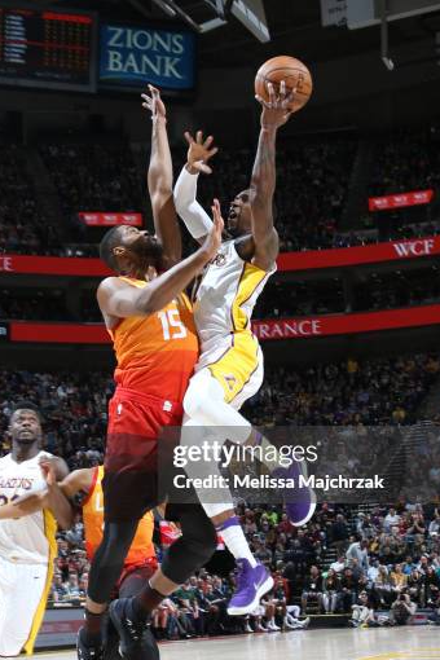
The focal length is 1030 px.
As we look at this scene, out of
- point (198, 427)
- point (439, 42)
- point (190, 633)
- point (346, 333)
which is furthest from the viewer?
point (346, 333)

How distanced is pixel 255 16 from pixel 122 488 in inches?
588

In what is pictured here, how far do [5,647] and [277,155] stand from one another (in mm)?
26555

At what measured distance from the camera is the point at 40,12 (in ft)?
80.7

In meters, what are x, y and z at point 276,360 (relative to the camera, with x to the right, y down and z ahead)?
(1.70, 0.92, 31.08)

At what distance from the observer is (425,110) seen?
31.6m

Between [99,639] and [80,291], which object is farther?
[80,291]

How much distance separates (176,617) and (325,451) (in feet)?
39.7

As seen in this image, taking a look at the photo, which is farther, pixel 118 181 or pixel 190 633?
pixel 118 181

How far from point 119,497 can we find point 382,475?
9.36 feet

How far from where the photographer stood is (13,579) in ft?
22.3

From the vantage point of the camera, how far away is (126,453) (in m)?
4.89

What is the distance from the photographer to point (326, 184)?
105 feet

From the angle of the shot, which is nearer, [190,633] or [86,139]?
[190,633]

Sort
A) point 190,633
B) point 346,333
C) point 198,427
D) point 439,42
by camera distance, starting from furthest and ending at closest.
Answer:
point 346,333 > point 439,42 > point 190,633 > point 198,427

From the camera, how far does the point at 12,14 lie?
79.7 feet

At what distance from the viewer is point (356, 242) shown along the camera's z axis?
29.7 metres

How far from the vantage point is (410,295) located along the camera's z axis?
31463 mm

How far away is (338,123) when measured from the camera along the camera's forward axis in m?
32.4

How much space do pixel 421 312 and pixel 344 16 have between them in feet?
28.9

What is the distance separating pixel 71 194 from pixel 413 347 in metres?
11.4

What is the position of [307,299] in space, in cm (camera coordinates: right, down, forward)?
(273, -95, 3207)

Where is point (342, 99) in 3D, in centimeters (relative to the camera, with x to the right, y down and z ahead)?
(374, -707, 3144)
